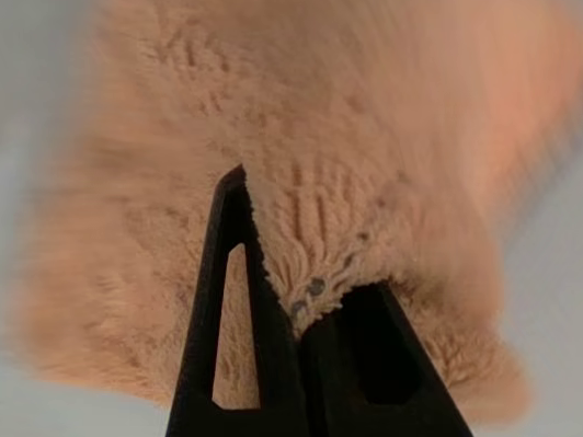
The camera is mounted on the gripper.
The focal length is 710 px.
Pixel (54, 387) or pixel (143, 359), which one's closer?
=> The nearer one is pixel (143, 359).
Could you estimate how much farther pixel (567, 289) is from the camera than pixel (158, 82)?
=> 4.9 cm farther.
Looking at this photo, would you say pixel (162, 44) is nearer to the camera than pixel (7, 222)? Return a boolean.
=> True
What's the depth to pixel (90, 135)?
=> Depth: 21.4 cm.
